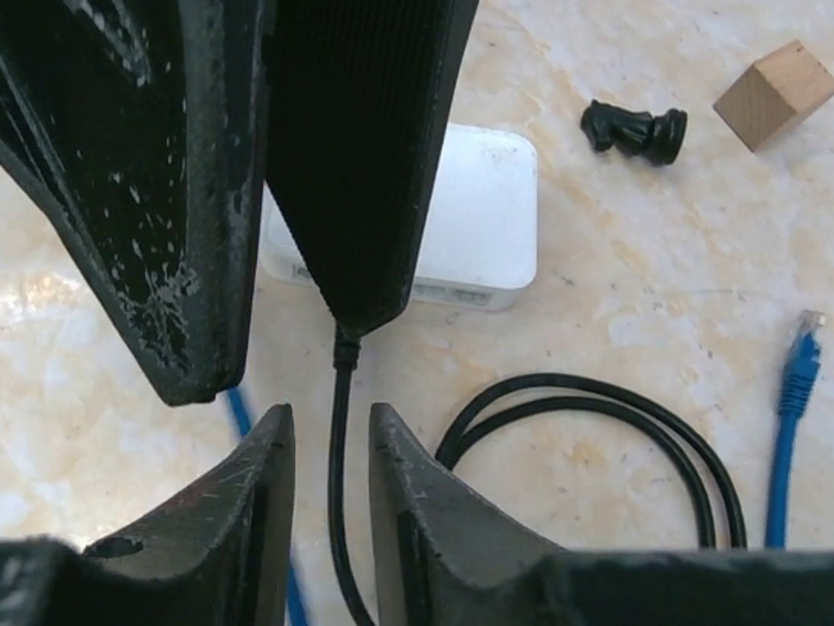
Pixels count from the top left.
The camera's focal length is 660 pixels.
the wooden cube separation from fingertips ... 26.3 centimetres.
